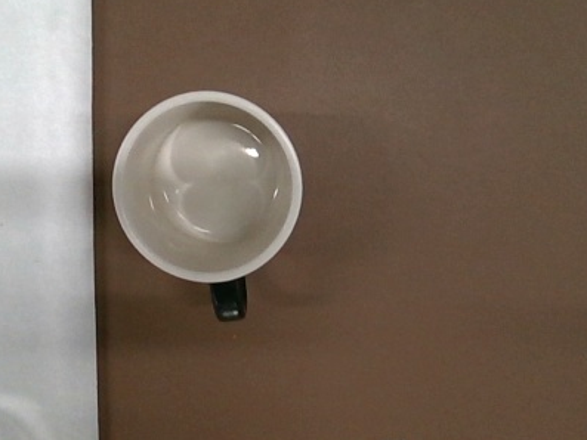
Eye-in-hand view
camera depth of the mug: 36.7 cm
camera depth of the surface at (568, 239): 38.3 cm
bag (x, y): bag not visible
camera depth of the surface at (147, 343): 38.1 cm
